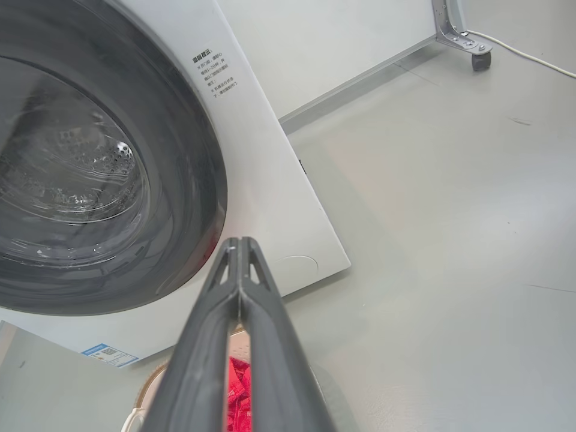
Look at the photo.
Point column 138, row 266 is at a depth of 44 cm.
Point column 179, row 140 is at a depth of 34 cm.
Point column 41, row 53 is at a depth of 26 cm.
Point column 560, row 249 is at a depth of 51 cm.
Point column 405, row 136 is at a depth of 87 cm.
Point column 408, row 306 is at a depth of 55 cm.
